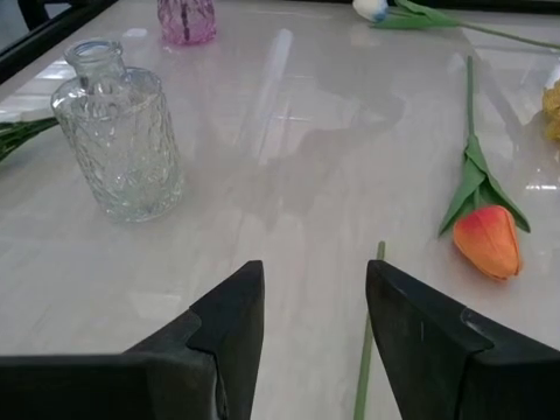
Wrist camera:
<question>If the next step is backing off from the pink vase, which way, right or left in the camera image, should the gripper head?</question>
<answer>right</answer>
<question>Which way, right or left, would I slide the gripper in a photo edit to move it toward the pink vase?</question>
<answer>left</answer>
